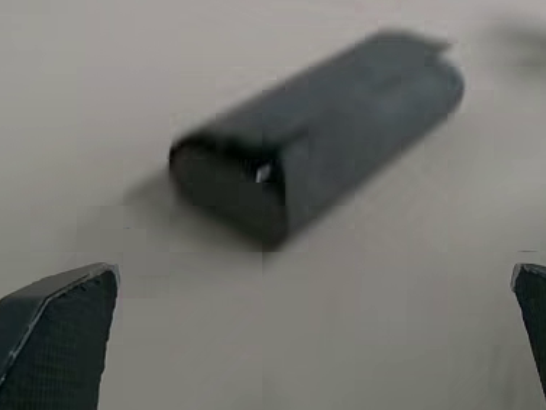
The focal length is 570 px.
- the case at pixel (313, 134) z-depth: 0.216 m
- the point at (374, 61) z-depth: 0.282 m
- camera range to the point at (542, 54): 0.400 m
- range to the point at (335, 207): 0.242 m
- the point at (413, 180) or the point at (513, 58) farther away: The point at (513, 58)
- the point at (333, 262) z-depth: 0.213 m
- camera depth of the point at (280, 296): 0.197 m
